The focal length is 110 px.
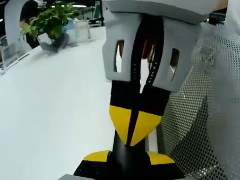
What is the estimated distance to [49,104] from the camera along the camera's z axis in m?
0.200

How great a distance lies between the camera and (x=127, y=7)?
2.47 inches

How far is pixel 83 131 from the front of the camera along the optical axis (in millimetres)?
151

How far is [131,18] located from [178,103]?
165mm

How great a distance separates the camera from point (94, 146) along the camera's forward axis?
0.429 feet

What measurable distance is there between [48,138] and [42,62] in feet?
1.420

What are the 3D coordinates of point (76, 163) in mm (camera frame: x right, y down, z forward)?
(-57, 90, 111)

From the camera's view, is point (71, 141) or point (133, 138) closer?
point (133, 138)

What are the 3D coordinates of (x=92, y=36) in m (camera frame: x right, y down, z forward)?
(-0.209, -0.388, 0.740)

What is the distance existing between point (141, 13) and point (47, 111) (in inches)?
8.60

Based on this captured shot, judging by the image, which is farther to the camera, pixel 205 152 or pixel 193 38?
pixel 205 152

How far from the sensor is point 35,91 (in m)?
0.243

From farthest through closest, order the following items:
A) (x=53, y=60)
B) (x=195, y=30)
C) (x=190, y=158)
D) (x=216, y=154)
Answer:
(x=53, y=60), (x=190, y=158), (x=216, y=154), (x=195, y=30)

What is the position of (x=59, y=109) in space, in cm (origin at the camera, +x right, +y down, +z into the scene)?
(-11.5, 3.5, 18.7)

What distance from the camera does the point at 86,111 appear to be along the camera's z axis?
18.2 centimetres

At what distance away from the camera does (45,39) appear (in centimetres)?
51.2

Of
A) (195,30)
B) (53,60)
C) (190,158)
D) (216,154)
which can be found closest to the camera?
(195,30)

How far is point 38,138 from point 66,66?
0.850ft

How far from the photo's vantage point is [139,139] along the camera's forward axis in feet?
0.316

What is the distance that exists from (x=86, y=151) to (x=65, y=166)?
39 millimetres

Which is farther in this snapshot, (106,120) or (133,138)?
(106,120)

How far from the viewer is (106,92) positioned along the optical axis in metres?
0.219

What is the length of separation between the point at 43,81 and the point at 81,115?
0.207m
